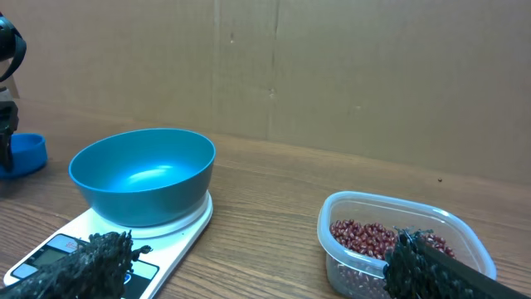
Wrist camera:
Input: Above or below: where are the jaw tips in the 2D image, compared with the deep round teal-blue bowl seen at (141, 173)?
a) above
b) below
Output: b)
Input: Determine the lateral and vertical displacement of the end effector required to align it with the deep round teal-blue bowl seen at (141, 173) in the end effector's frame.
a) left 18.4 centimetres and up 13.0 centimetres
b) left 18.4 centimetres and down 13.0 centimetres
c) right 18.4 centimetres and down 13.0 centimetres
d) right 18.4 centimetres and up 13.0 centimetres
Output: b)
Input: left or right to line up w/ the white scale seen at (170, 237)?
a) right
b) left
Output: b)
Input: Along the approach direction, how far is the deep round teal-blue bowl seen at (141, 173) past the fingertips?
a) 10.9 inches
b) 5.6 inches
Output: a)
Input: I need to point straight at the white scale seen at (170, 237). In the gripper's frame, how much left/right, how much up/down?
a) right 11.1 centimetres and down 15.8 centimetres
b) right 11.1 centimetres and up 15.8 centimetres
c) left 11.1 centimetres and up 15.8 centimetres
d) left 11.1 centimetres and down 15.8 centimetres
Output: d)
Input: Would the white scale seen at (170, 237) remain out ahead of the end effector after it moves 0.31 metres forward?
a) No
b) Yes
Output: a)
